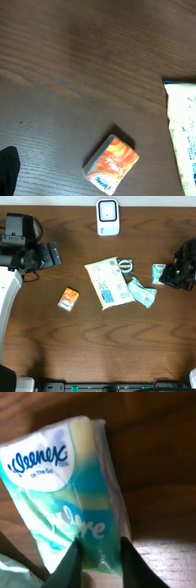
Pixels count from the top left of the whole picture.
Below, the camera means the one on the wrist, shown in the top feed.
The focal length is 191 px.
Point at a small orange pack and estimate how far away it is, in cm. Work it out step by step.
Position in the image: (111, 164)
Opposite edges: (94, 185), (126, 144)
Span in pixels = √((126 - 94)² + (185 - 144)²) = 52 px
Actual span ≈ 7.4 cm
Depth = focal length × actual span / span in pixels = 191 × 7.4 / 52 = 27.2 cm
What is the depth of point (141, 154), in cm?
31.6
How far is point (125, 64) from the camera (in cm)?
31.1
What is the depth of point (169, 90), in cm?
30.2
